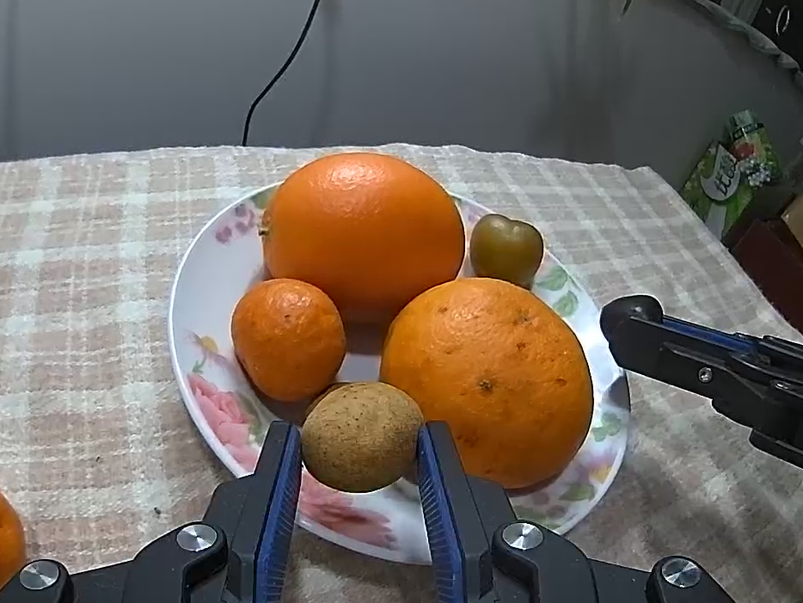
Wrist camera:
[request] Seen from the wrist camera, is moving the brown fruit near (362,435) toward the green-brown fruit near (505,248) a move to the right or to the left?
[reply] Right.
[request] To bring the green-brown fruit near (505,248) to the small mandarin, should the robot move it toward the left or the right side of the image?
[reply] Left.
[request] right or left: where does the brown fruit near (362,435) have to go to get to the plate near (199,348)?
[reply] Left.
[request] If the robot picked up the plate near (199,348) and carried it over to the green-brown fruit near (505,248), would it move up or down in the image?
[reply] Up.
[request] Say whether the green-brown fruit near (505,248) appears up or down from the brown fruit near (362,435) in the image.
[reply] Up.
